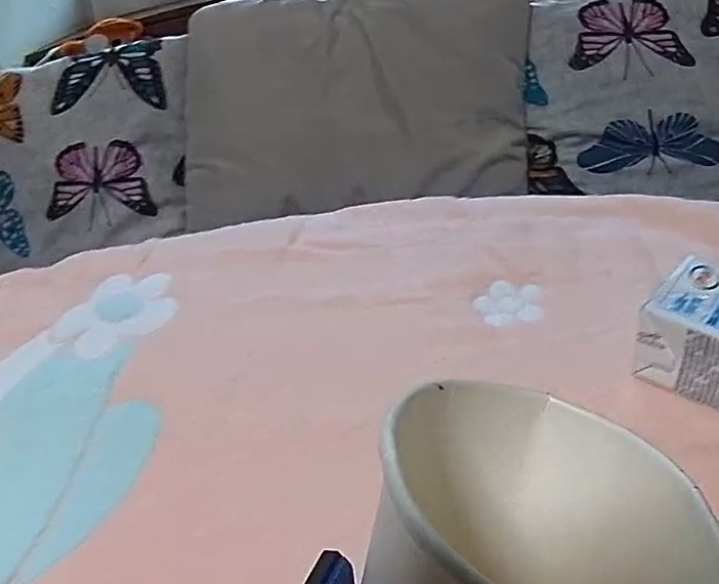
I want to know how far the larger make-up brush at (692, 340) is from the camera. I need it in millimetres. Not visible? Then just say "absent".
absent

Point to a pink blanket. Not visible? Then just say "absent".
(302, 423)

depth check: the spot at pixel (133, 11) beyond the spot at pixel (703, 127)? Reply YES or NO.
YES

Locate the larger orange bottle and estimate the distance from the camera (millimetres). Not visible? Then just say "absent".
absent

